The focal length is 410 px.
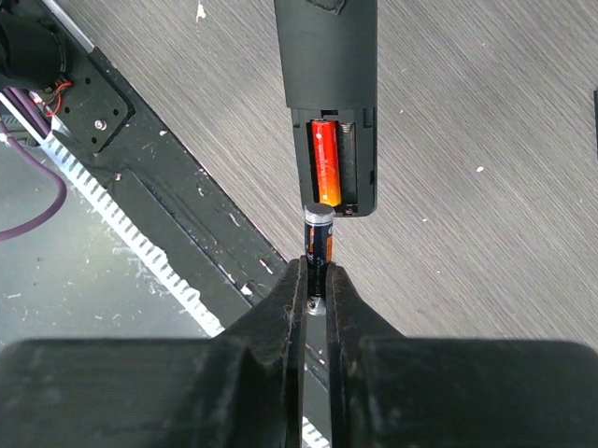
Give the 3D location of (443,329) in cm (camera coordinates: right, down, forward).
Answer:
(13.5, 9.8, 36.7)

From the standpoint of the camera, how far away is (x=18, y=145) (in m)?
0.448

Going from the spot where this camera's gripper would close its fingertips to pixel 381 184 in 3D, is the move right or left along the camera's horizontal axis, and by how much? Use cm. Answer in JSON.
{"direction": "right", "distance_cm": 6.6}

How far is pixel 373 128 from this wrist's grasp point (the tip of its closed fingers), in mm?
67

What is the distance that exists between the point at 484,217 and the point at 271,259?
20.1 centimetres

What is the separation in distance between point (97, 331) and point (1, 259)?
149 millimetres

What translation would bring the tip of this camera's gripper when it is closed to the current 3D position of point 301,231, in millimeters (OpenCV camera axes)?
(-4, -11, 235)

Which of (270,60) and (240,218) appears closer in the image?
(270,60)

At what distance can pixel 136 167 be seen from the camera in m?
0.419

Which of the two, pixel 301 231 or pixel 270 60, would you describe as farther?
pixel 301 231

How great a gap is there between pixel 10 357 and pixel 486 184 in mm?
344

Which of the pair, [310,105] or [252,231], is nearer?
[310,105]

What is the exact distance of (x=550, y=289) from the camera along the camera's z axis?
12.98 inches

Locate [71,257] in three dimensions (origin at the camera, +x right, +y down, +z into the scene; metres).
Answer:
(-0.258, 0.038, 0.474)

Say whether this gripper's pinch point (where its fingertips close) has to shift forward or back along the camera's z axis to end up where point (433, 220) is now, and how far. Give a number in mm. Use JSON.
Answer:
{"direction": "forward", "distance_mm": 196}

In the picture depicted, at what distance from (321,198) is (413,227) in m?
0.183

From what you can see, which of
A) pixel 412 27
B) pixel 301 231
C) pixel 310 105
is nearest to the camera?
pixel 310 105

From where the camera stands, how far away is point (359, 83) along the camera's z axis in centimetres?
15.8

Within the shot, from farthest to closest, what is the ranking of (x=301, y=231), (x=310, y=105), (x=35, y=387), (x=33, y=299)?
(x=33, y=299)
(x=301, y=231)
(x=310, y=105)
(x=35, y=387)

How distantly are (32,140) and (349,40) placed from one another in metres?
0.430

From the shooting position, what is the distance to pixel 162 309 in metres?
0.454

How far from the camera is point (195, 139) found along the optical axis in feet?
1.291

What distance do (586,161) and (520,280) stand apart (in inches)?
4.29

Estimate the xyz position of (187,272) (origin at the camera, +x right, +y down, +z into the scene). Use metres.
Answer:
(-0.116, 0.050, 0.432)

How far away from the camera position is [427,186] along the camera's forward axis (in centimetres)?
34.0

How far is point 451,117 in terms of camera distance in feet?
1.050

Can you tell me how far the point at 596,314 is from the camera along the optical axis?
1.061 feet
